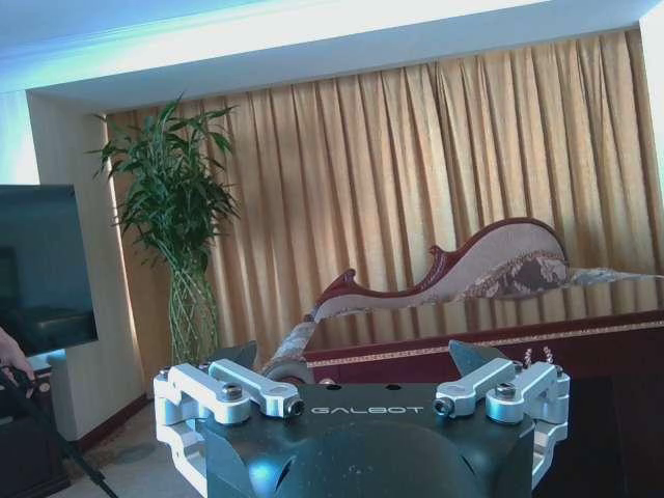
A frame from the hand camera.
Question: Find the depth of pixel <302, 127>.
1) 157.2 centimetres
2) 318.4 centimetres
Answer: 2) 318.4 centimetres

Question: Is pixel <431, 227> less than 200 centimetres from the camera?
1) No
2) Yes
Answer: 1) No

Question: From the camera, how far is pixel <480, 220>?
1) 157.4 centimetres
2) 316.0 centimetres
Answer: 2) 316.0 centimetres

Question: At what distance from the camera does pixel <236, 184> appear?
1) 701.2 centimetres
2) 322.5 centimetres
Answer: 2) 322.5 centimetres

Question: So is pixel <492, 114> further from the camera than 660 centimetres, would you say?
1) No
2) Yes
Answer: 1) No

